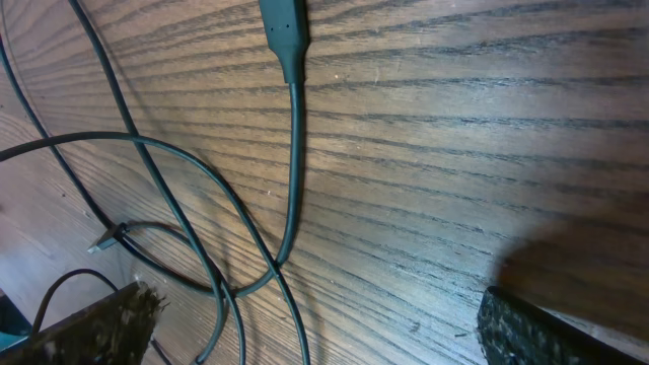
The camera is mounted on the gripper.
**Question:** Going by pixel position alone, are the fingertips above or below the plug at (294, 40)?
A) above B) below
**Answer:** B) below

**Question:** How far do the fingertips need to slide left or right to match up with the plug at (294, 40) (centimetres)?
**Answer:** 1cm to the left

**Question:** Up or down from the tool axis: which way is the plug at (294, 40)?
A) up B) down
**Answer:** A) up

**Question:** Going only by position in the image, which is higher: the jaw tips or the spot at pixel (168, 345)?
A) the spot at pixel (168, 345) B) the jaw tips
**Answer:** B) the jaw tips

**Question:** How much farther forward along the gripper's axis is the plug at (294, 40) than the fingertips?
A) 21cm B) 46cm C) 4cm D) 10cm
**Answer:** C) 4cm

